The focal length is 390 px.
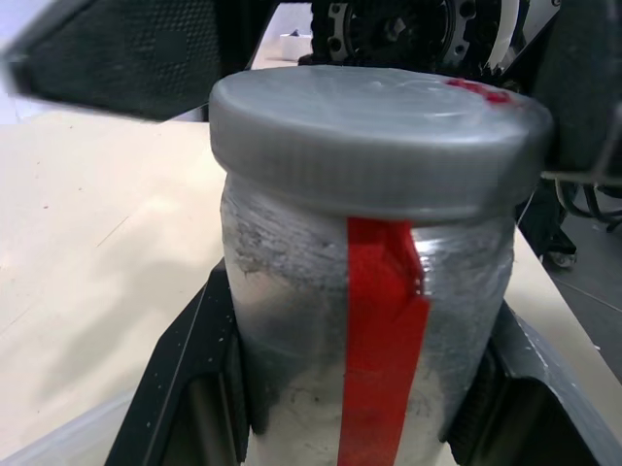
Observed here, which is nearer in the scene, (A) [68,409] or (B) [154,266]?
(A) [68,409]

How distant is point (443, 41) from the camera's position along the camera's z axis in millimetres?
100

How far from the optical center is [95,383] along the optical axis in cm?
22.6

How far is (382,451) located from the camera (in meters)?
0.063

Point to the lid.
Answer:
(373,146)

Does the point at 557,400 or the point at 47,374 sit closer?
the point at 557,400

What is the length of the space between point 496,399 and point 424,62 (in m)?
0.088

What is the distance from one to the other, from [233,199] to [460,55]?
0.259 feet

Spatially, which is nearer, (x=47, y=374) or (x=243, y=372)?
(x=243, y=372)

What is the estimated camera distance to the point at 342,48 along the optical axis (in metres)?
0.110

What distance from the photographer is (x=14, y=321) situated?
270 mm

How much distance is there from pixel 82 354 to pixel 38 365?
0.025 m

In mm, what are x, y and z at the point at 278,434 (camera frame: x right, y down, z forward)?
(-6, 35, 66)

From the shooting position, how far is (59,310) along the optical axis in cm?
28.1

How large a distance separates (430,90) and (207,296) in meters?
0.054

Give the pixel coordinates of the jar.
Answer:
(365, 335)

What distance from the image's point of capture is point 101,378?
22.9cm

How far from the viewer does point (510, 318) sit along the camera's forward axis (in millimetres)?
65

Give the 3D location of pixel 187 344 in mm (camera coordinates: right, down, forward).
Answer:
(-20, 18, 61)
